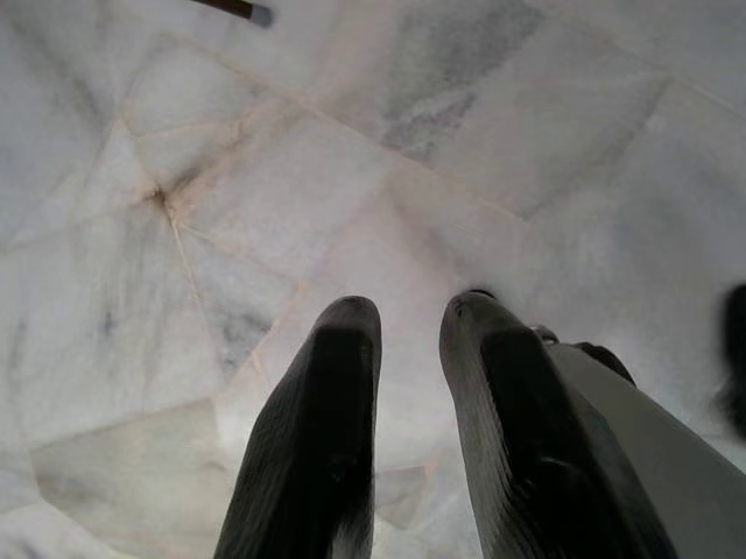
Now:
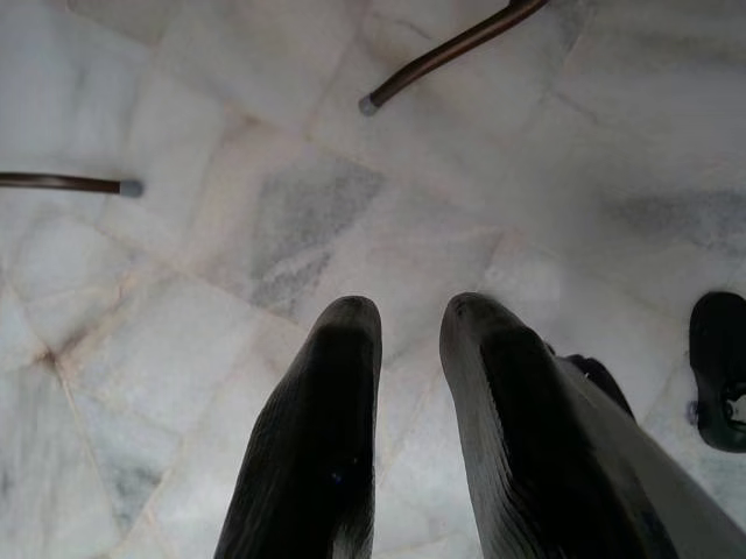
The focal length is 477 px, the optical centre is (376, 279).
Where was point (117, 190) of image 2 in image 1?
[249, 13]
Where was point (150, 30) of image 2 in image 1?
out of view
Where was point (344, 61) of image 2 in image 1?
out of view
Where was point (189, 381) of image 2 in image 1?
[309, 225]
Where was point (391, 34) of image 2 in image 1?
out of view
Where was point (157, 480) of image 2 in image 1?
[267, 327]
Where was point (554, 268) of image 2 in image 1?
[725, 119]
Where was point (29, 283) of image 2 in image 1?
[140, 119]
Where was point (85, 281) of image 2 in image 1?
[201, 117]
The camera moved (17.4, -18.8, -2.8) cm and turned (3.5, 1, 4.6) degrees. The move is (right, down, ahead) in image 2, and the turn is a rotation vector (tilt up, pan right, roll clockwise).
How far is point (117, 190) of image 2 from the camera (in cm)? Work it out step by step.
Same point in image 1: (249, 13)
Lens distortion: small
Corrected for the turn = (249, 13) rotated by (-3.5, -1, -4.6) degrees = (225, 60)
Shift in y = 60 - 190 = -130 px
Pixels from centre = 60 - 279 = -219 px
Depth = (focal length × move down - pixels from centre × move ahead) / shift = (477 × (-18.8) - (-219) × (-2.8)) / (-130) = (-8967.6 - 613.2) / (-130) = -9580.8 / (-130) = 73.7 cm
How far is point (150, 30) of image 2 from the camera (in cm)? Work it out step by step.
Same point in image 1: out of view, so can't triangulate
Estimated depth ≈ 81.5 cm
